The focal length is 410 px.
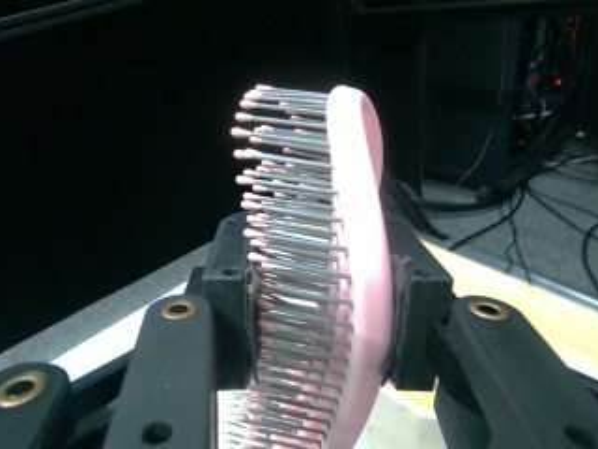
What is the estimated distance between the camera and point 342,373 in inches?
3.29

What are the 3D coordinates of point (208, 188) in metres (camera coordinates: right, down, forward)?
(-0.306, -0.122, 1.349)

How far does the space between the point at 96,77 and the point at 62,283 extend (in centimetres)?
60.6

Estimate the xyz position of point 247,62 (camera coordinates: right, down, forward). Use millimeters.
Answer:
(-162, -504, 1255)

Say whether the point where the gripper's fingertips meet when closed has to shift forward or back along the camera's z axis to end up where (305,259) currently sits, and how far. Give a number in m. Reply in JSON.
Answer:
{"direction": "back", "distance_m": 0.027}

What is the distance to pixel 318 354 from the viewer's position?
0.274ft

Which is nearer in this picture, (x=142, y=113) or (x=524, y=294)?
(x=524, y=294)

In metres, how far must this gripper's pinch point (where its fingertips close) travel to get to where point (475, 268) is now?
0.473

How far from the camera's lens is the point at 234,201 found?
1.445 meters

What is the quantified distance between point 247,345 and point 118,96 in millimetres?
1146

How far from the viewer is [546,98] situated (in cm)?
164.9

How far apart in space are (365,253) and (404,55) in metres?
1.487

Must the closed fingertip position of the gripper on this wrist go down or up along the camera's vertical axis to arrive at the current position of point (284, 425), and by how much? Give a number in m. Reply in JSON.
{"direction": "down", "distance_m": 0.039}

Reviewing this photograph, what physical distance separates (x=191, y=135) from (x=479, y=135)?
1.032m

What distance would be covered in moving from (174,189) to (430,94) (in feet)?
3.261

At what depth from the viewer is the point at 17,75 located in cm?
88.4

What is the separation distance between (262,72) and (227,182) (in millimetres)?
380

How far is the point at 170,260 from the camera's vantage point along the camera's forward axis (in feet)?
4.496

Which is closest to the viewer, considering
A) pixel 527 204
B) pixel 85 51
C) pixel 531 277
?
pixel 85 51

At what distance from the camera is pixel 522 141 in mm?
1617

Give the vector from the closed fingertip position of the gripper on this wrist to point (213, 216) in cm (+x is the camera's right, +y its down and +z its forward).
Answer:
(-30.1, -3.6, 130.0)

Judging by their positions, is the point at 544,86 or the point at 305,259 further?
the point at 544,86

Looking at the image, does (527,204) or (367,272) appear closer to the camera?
(367,272)

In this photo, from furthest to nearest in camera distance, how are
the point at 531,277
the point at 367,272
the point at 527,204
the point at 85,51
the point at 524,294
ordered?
1. the point at 527,204
2. the point at 531,277
3. the point at 85,51
4. the point at 524,294
5. the point at 367,272

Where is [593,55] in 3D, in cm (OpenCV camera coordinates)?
(110.7, -64.0, 161.4)

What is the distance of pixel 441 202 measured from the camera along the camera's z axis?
5.408 ft

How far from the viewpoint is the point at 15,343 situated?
1137 mm
